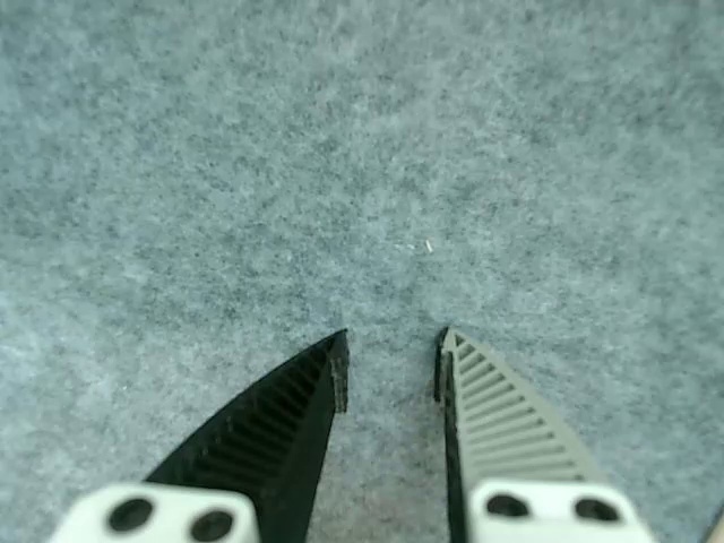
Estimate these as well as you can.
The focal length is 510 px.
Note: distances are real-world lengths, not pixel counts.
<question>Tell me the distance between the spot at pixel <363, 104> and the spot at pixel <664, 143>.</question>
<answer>About 62mm.</answer>
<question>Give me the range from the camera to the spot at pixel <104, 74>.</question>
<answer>About 104mm.</answer>
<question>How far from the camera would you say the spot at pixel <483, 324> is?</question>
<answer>About 116mm.</answer>
